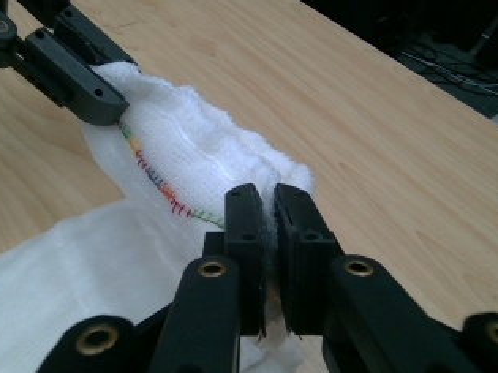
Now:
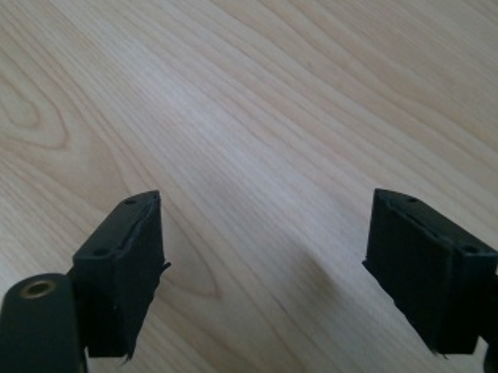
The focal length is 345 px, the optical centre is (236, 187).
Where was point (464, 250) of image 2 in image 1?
on the gripper
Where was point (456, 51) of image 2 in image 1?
out of view
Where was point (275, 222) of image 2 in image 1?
out of view
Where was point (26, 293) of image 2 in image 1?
on the gripper
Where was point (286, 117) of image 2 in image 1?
out of view
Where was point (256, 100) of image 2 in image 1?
out of view
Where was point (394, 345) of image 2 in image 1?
out of view
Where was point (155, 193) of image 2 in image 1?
on the gripper
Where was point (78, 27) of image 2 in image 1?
out of view
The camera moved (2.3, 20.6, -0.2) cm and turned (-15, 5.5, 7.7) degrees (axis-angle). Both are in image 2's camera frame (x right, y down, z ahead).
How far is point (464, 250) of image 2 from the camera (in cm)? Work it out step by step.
Match in image 1: it moves with the camera, so can't triangulate
Estimated depth ~ 6.5 cm
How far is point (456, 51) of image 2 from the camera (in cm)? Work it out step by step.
Match in image 1: out of view, so can't triangulate
Estimated depth ~ 17.6 cm
